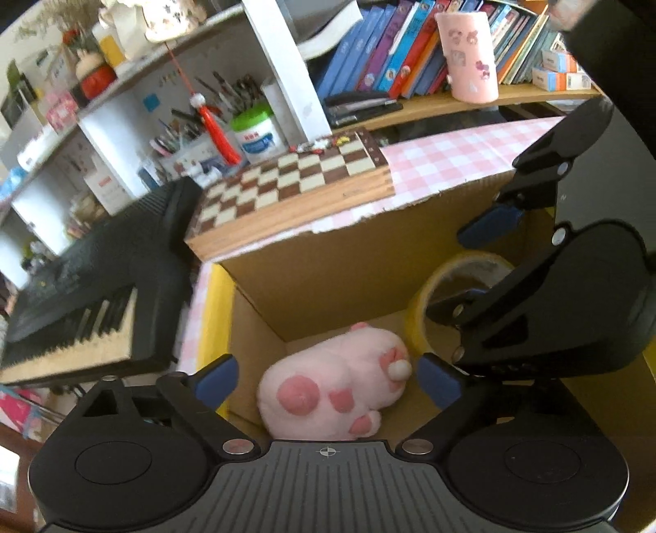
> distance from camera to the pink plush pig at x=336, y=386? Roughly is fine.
Around 17 cm
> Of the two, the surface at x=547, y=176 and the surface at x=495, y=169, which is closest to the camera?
The surface at x=547, y=176
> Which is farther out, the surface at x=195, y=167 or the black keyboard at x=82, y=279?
The surface at x=195, y=167
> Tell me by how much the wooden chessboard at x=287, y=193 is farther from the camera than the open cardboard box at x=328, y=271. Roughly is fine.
Around 15 cm
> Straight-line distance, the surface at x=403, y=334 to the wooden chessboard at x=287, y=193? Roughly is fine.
Around 22 cm
